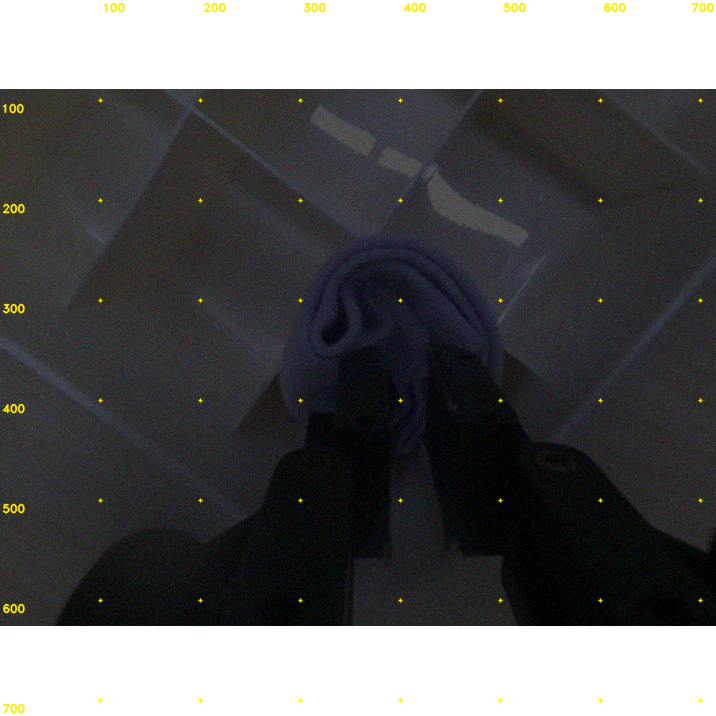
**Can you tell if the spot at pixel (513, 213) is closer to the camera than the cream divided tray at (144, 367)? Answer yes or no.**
No.

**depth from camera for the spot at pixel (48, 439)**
~19.5 cm.

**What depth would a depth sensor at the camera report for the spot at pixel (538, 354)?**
~14.2 cm.

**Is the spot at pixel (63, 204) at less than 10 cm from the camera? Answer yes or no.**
No.

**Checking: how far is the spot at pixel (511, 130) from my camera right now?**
~16.3 cm.

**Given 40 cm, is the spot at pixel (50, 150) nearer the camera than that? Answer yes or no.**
Yes.

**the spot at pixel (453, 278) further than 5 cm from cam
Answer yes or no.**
Yes.

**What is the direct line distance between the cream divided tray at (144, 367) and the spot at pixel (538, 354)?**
~11.2 cm.

